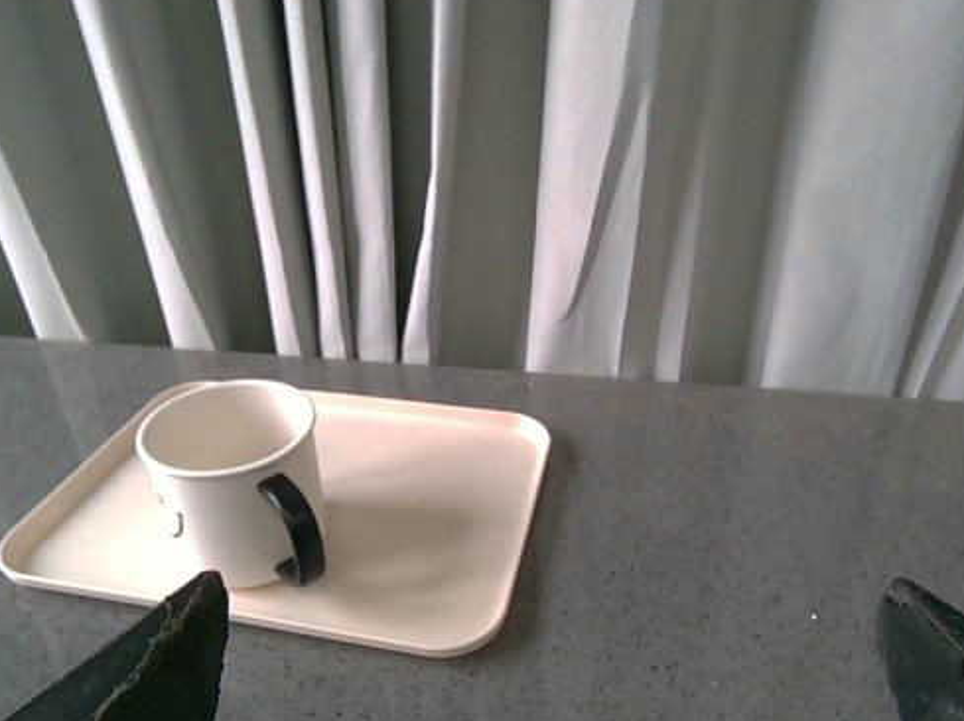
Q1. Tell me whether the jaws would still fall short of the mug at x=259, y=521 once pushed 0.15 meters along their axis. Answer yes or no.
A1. Yes.

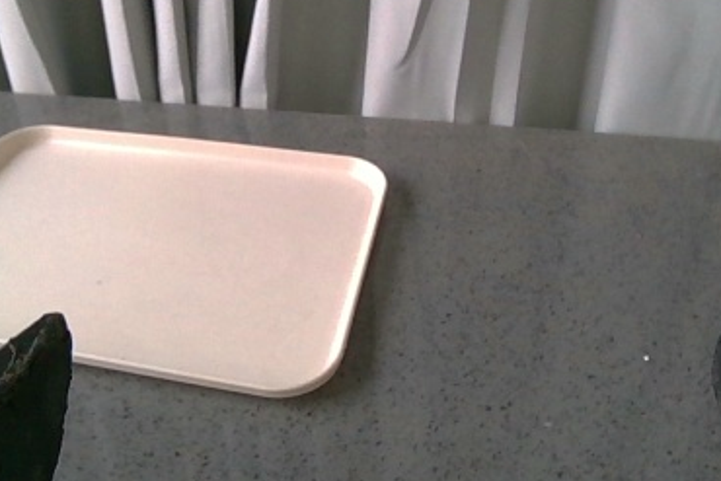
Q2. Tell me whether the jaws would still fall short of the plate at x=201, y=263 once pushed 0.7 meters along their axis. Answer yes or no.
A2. No.

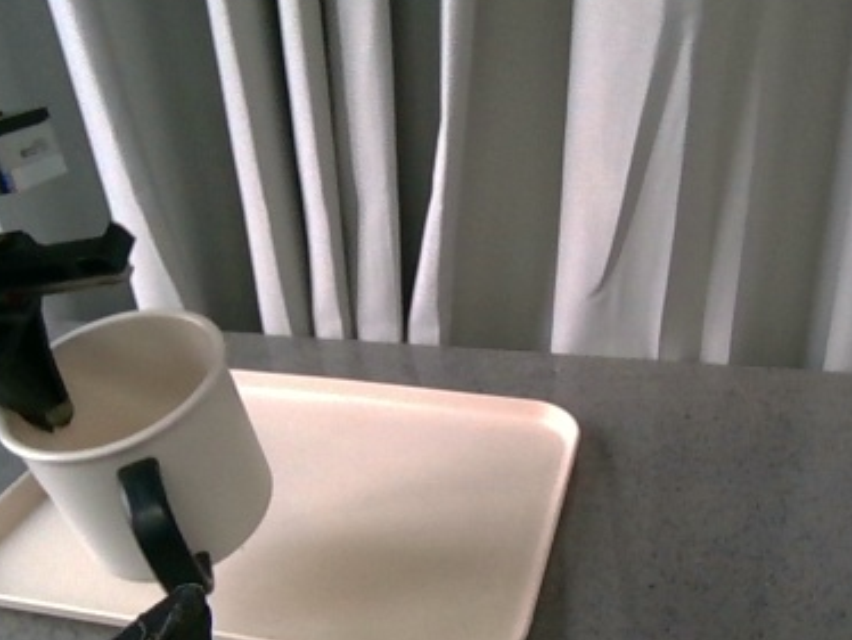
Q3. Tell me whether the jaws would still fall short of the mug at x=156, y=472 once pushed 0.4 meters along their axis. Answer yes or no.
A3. No.

